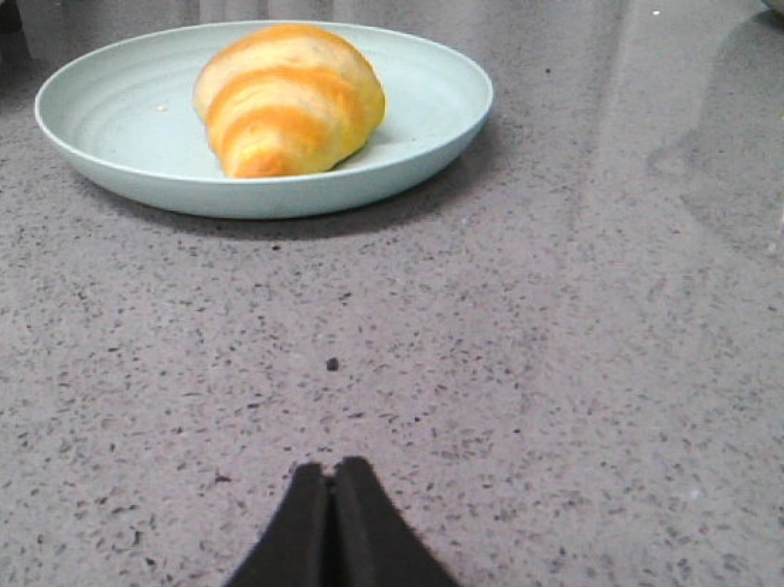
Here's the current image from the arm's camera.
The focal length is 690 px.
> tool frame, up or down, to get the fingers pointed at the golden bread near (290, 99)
Shift up.
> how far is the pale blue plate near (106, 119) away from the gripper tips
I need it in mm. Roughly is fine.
The gap is 280 millimetres.
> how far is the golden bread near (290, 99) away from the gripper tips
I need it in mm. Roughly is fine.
The gap is 201 millimetres.
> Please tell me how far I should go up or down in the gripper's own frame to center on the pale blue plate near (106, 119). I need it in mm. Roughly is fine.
Move the gripper 45 millimetres up.
